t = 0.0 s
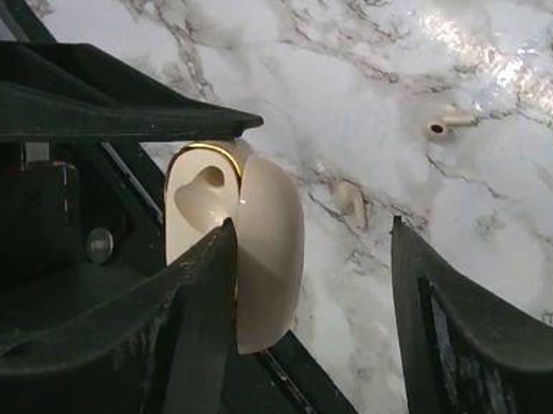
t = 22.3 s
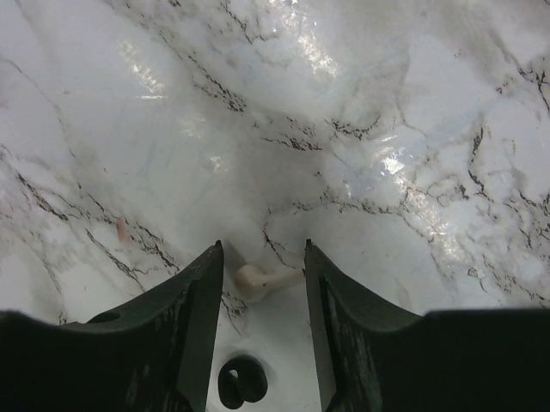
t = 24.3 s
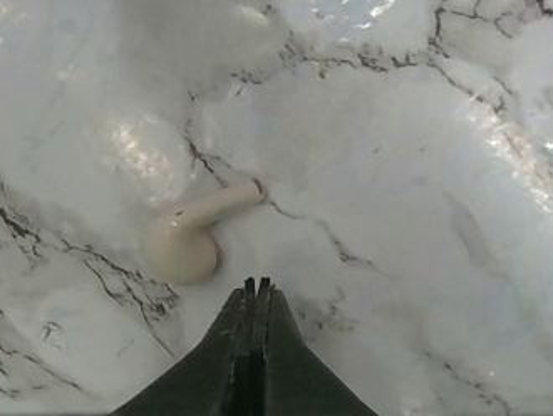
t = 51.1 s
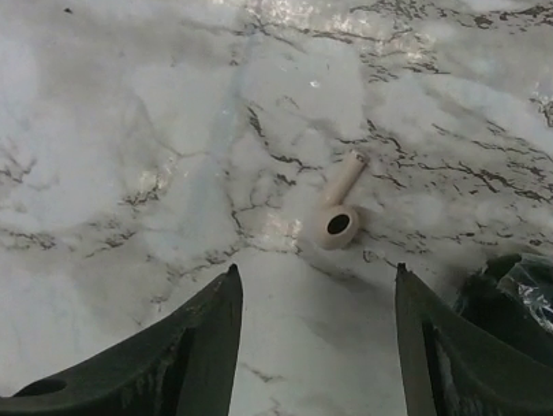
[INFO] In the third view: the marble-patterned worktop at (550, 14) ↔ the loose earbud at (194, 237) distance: 9.7 centimetres
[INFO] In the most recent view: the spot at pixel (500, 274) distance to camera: 13.8 centimetres
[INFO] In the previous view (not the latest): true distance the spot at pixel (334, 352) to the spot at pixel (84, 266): 6.7 centimetres
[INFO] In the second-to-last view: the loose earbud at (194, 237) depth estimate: 16.3 centimetres
